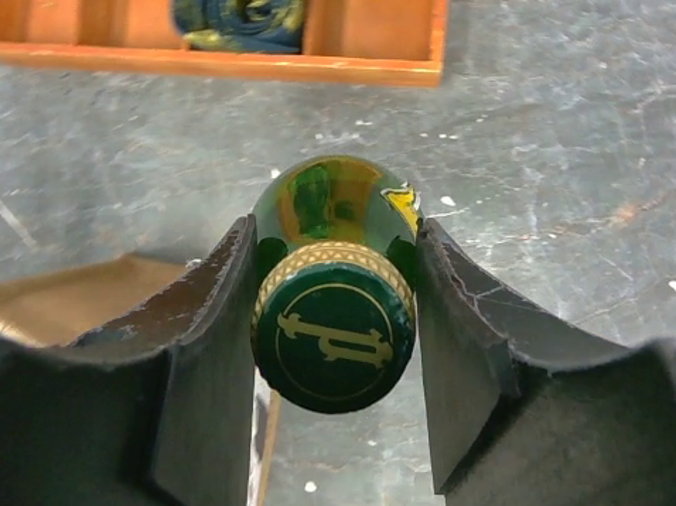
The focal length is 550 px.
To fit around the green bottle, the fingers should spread 3.0 cm.
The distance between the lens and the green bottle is 13.6 cm.
